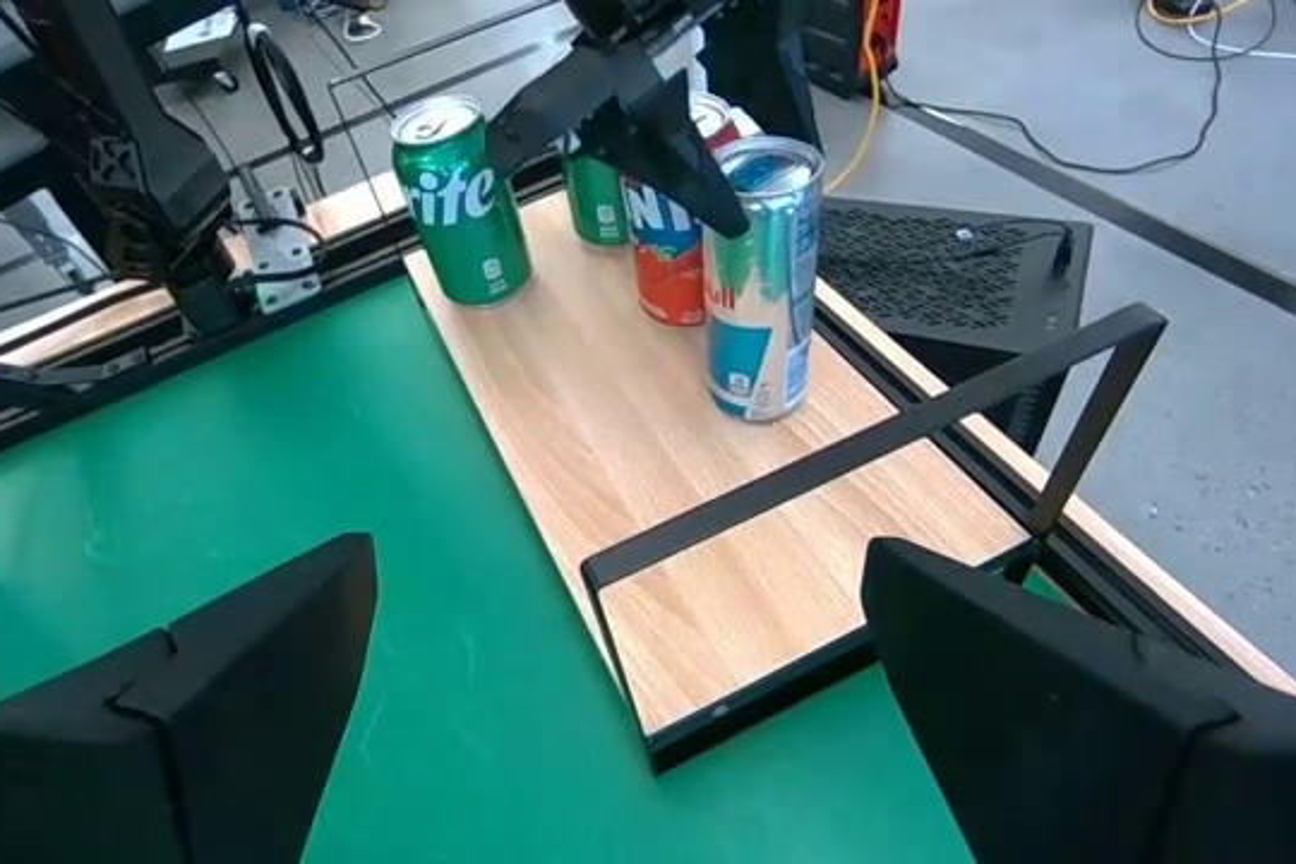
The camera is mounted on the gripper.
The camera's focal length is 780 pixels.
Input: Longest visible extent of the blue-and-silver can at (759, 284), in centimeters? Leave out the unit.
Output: 14.2
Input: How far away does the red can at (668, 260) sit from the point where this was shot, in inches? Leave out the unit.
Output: 17.1
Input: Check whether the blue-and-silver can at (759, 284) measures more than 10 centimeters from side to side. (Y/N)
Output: N.
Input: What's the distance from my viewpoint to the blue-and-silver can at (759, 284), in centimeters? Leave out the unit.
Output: 35.2
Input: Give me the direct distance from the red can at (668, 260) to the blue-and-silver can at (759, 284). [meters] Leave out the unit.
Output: 0.093
